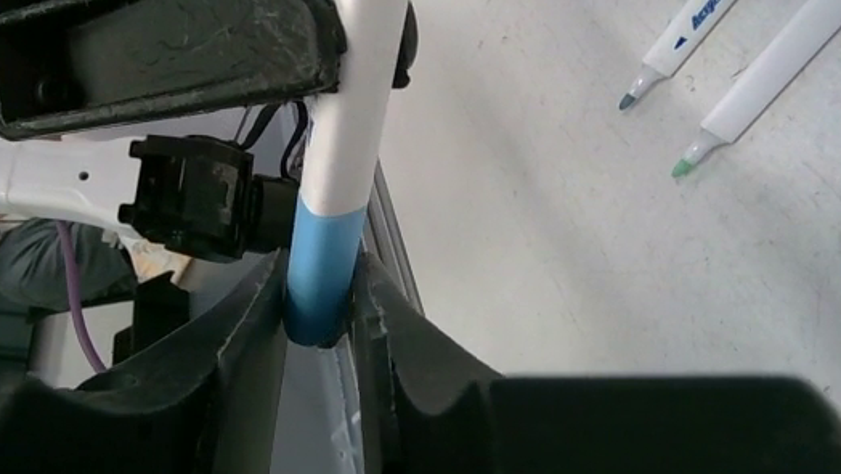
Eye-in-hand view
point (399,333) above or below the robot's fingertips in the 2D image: Below
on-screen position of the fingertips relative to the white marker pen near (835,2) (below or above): Below
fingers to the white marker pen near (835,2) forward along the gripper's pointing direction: 8 centimeters
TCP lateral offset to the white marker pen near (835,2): Right by 15 centimeters
